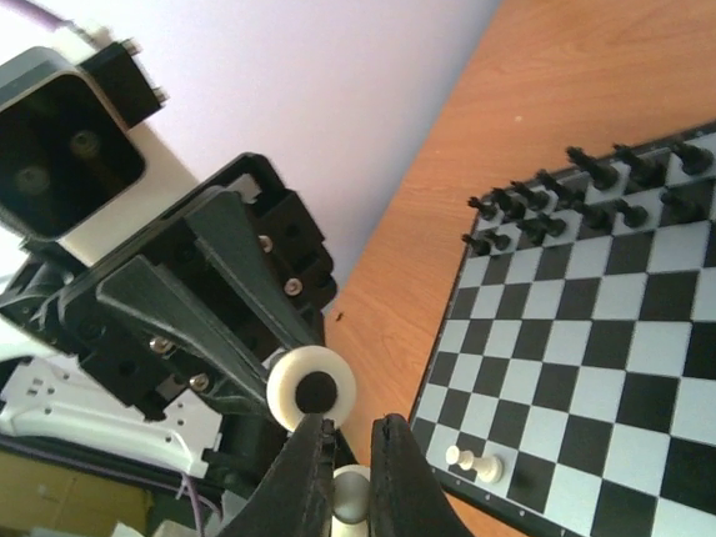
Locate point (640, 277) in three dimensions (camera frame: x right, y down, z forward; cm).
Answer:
(17.8, 0.6, 30.9)

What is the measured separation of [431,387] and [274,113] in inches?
19.37

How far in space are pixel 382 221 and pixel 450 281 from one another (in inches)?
9.97

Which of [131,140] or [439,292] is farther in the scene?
[439,292]

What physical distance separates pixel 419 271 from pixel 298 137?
31.2cm

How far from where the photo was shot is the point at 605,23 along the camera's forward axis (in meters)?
0.488

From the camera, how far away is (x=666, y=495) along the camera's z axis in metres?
0.243

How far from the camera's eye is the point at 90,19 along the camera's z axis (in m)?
0.640

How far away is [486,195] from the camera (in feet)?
1.668

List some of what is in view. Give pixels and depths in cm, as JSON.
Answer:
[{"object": "small black-and-silver chequered board", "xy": [650, 345], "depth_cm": 28.4}]

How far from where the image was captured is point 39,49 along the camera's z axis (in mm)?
137

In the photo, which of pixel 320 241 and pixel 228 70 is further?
pixel 228 70

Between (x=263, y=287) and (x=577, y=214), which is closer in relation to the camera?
(x=263, y=287)

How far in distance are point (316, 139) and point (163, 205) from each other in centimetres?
60.4

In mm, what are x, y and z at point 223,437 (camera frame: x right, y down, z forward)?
(-133, 167, 480)

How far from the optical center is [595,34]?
49.4cm

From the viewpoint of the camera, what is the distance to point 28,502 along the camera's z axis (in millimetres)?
2619

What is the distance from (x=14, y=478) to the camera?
258.7 centimetres
